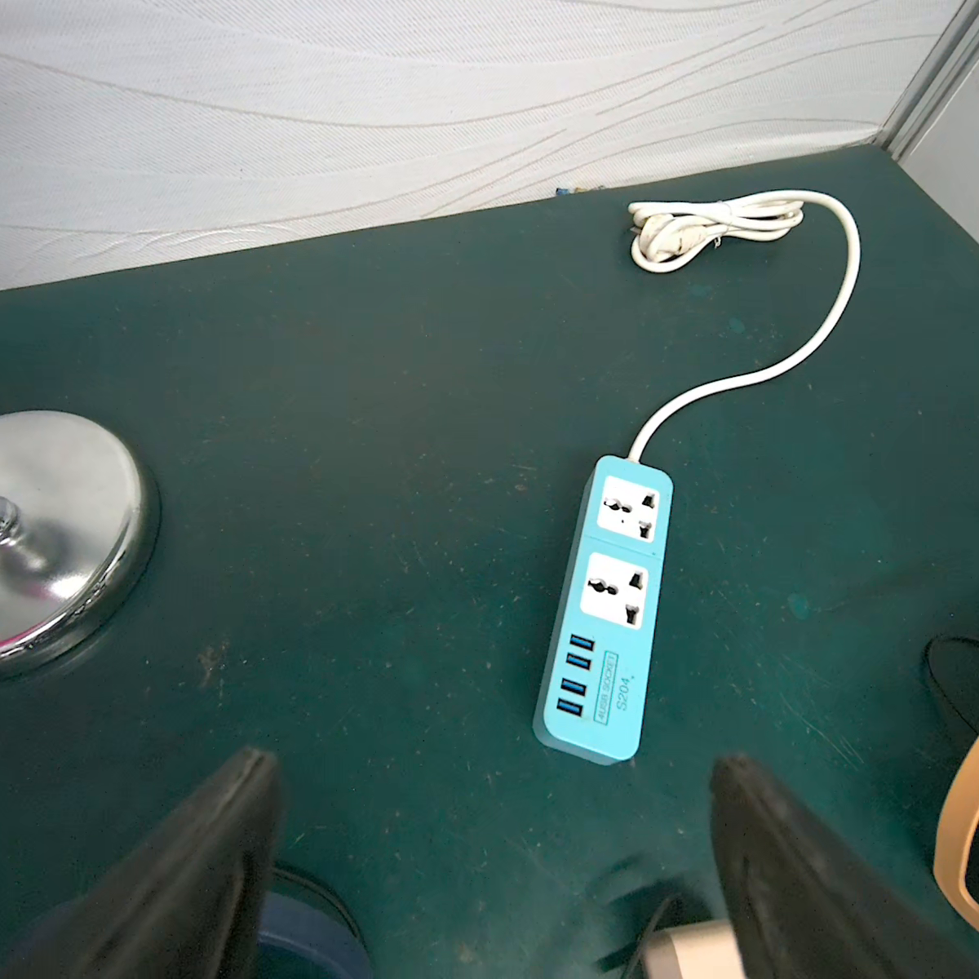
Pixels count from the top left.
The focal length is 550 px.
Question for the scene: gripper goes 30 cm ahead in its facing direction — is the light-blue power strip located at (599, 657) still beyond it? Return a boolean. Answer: False
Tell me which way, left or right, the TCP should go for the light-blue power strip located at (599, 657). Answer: Going by the photo, right.
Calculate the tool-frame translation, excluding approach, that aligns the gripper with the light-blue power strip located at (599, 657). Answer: You'd move 5.3 cm right and 11.8 cm down.
